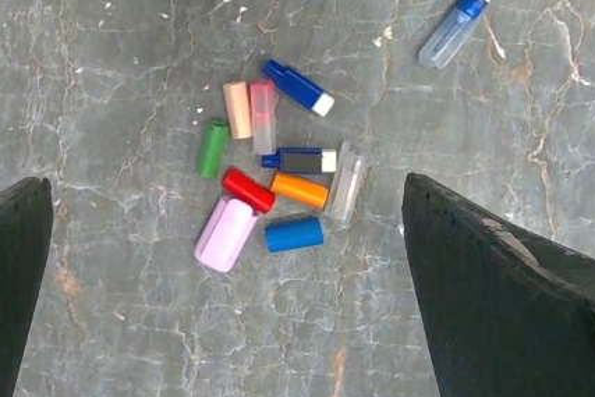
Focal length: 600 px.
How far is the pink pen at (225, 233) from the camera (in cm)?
35.0
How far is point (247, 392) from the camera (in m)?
0.363
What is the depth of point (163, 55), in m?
0.335
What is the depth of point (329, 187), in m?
0.337
